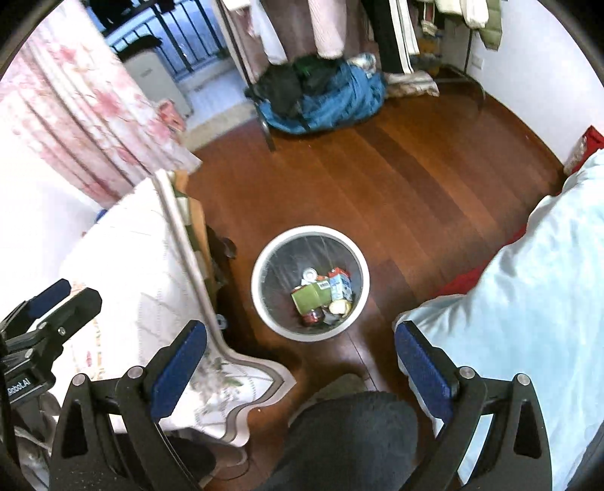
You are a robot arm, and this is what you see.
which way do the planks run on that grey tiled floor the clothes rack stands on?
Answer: The floor under the rack isn't grey tile, it's reddish-brown wood.
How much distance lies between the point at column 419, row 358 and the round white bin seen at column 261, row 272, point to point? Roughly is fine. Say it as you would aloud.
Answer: Eighteen inches
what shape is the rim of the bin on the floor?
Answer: Round, like a ring
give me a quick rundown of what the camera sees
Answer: A room with a reddish-brown wood floor and a bin holding some small items in the middle. There's a table with a white patterned cloth on the left, light blue bedding on the right, and hanging clothes with a pile of fabric below them at the top. Black gripper parts with blue pads show along the bottom, along with someone's leg in dark pants.
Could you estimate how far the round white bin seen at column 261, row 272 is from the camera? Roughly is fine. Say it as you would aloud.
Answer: Twenty inches
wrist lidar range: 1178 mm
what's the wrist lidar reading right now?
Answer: 1178 mm
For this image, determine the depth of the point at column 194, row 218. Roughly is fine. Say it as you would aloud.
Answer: Twenty-three inches
